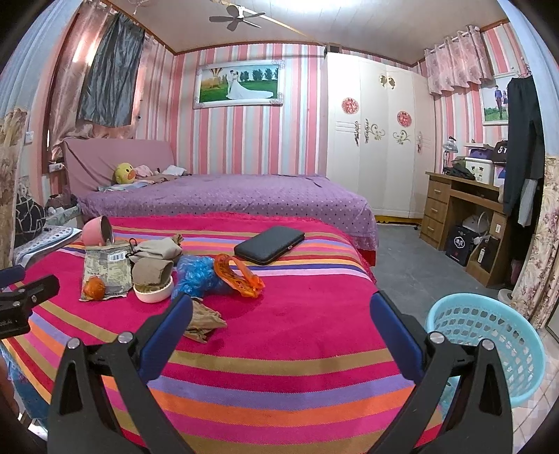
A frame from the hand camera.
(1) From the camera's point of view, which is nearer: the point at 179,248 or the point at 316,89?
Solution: The point at 179,248
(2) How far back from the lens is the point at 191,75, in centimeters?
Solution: Approximately 253 centimeters
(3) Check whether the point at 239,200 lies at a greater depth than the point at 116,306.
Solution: Yes
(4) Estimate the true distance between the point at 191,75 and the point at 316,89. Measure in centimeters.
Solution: Approximately 196 centimeters
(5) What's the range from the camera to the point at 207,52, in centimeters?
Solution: Approximately 240 centimeters
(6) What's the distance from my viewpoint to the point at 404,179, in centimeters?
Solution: Approximately 240 centimeters
